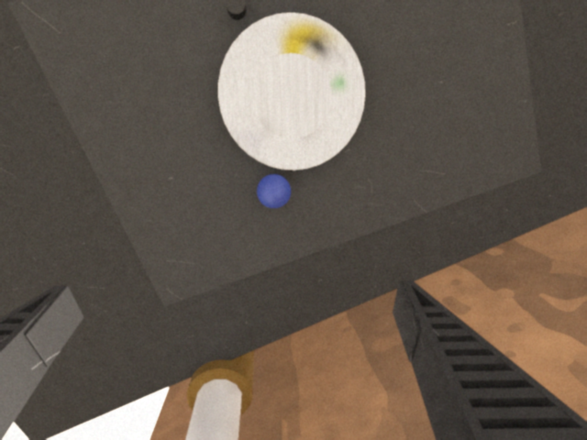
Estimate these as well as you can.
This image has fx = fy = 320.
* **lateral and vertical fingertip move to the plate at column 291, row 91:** Right: 17 millimetres and up: 12 millimetres.
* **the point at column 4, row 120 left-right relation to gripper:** Left.
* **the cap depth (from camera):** 330 millimetres.
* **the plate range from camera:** 369 millimetres.
